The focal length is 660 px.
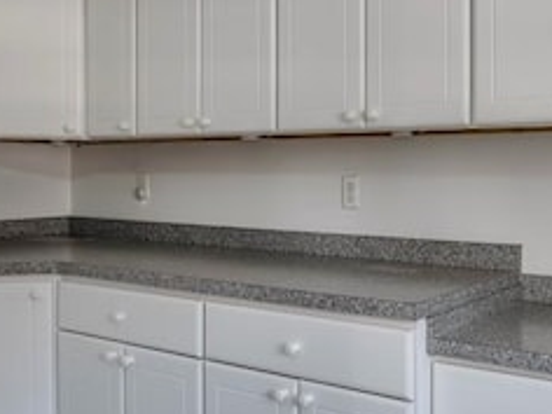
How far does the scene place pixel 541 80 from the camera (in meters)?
1.52

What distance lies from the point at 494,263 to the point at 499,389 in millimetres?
596

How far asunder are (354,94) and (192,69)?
2.27ft

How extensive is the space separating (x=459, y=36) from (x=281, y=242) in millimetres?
1125

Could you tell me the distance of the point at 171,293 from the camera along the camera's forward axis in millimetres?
2055

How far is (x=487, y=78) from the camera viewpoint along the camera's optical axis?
5.31ft

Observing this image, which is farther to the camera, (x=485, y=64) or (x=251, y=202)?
(x=251, y=202)

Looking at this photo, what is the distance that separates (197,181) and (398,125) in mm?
1212

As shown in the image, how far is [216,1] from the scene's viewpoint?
7.45ft

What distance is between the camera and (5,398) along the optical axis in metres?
2.42

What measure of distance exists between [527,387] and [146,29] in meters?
1.84

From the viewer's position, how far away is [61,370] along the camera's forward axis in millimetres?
2397

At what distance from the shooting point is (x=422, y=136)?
2104 millimetres

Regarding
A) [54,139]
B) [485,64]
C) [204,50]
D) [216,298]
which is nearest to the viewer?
[485,64]

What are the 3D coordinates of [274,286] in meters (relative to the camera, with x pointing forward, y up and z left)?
(1.79, -0.21, -0.01)

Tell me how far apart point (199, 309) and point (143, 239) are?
1080 millimetres

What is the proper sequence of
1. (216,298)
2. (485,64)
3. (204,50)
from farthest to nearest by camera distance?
(204,50) → (216,298) → (485,64)

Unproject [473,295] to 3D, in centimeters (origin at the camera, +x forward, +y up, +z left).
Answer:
(169, -24, -53)

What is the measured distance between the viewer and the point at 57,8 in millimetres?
2738

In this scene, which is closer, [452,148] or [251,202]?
[452,148]

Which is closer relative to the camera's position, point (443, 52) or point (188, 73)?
point (443, 52)

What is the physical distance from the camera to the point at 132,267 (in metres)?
2.19

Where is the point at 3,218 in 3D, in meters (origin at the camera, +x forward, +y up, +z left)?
(3.16, -0.04, 1.12)
